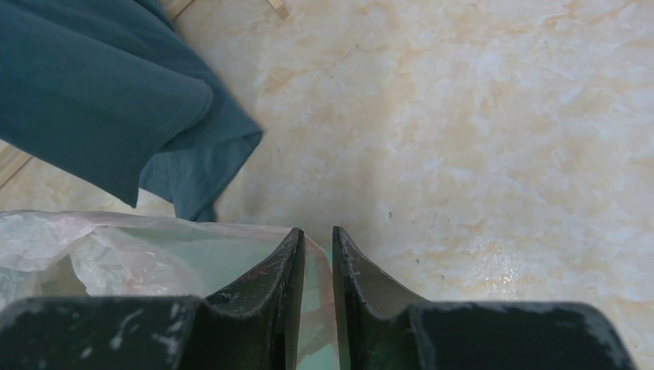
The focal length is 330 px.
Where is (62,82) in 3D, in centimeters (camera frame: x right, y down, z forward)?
(-19.1, -7.5, 23.7)

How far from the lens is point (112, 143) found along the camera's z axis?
0.286 metres

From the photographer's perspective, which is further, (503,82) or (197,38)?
(197,38)

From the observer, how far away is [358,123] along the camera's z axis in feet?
1.273

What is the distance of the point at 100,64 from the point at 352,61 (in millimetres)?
258

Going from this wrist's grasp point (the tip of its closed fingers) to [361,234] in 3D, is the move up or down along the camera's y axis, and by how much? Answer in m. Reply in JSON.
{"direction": "down", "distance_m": 0.032}

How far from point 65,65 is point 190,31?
28.1 cm

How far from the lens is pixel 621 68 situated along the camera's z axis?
0.320 metres

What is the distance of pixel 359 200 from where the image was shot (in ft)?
1.235

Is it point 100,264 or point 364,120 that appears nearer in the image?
point 100,264

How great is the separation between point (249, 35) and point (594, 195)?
43.9 cm

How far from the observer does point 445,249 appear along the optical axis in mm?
344

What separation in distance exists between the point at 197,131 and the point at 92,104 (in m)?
0.118

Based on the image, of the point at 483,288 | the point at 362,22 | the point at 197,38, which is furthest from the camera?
the point at 197,38

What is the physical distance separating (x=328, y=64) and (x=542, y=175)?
0.872ft

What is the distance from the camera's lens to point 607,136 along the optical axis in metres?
0.315

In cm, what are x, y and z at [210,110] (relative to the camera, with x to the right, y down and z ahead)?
(-13.6, -8.9, 38.7)

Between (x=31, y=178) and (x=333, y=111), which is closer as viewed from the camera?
(x=333, y=111)

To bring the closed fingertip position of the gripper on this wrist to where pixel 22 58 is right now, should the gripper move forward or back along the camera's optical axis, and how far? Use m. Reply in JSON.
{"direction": "forward", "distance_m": 0.065}

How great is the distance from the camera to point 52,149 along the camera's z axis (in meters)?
0.243

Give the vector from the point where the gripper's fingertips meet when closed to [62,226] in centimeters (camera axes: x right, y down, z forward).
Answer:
(-12.8, -0.1, 1.5)

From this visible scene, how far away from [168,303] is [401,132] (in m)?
0.361

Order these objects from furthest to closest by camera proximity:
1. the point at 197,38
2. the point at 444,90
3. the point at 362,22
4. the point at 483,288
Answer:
the point at 197,38
the point at 362,22
the point at 444,90
the point at 483,288

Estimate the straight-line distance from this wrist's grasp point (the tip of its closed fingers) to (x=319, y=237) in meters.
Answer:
0.238

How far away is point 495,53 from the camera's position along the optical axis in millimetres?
355

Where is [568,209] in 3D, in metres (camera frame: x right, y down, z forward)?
(0.232, 0.021, 0.317)

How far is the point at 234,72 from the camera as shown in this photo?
1.468 ft
